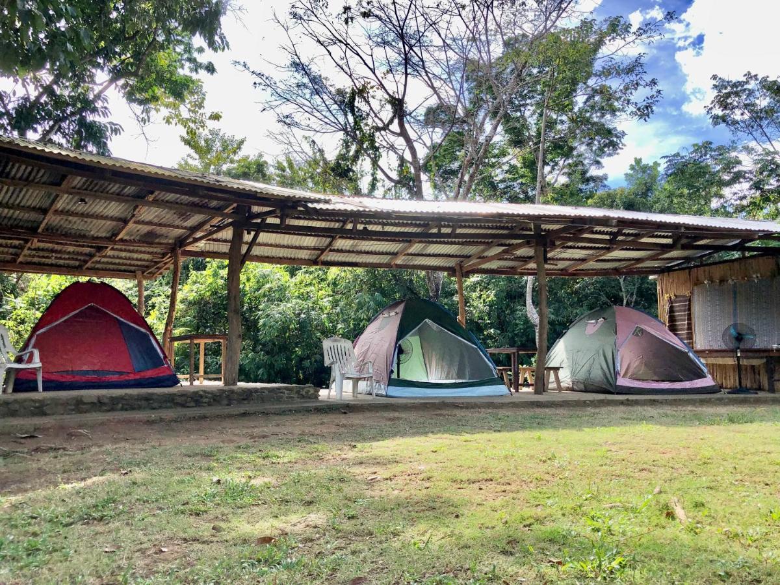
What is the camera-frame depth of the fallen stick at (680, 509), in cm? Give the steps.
Opposite edges: (672, 498), (685, 524)
Actual size across the view ≈ 15.2 cm
Size in the image = √((685 − 672)² + (524 − 498)²) = 29 px
Focal length ≈ 590 px
Distance = focal length × actual size / size in the image = 590 × 15.2 / 29 = 309.2 cm
